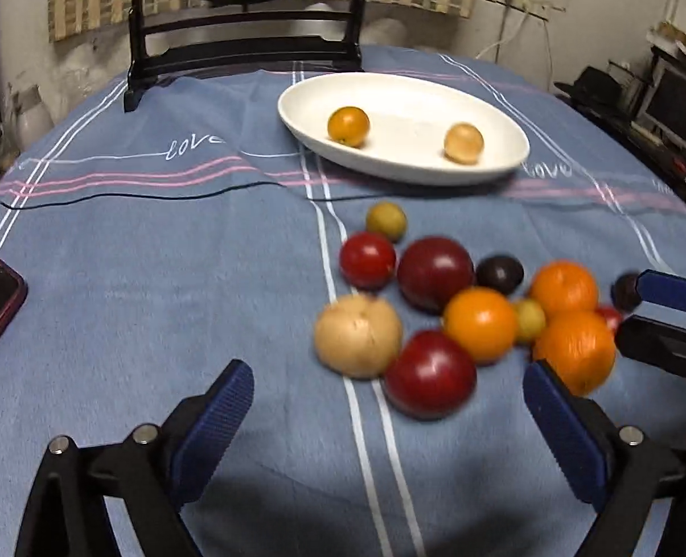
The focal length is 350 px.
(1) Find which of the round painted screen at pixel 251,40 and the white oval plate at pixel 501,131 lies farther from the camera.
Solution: The round painted screen lies farther out.
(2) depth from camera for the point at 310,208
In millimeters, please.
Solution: Roughly 237mm from the viewpoint.
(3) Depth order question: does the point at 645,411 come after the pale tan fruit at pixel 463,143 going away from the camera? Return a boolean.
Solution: False
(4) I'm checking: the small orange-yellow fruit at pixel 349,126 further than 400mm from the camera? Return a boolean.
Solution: False
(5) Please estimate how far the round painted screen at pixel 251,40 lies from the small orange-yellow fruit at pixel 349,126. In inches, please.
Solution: 12.4in or so.
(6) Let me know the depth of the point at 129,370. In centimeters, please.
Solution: 15.1cm from the camera.
